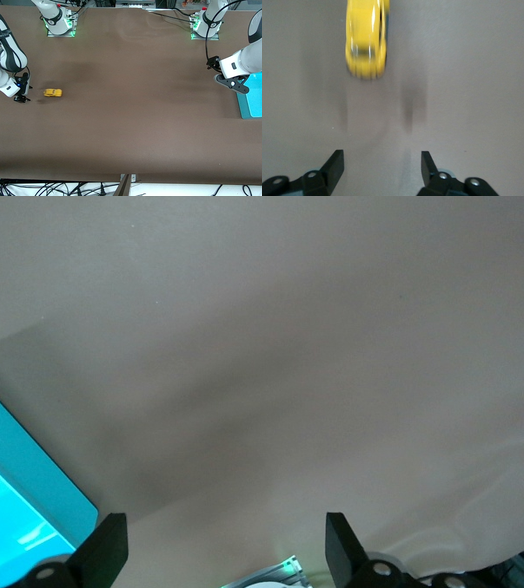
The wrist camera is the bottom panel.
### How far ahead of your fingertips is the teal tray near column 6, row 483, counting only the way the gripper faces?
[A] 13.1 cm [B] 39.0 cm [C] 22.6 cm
C

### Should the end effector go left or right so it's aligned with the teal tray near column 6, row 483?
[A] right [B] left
B

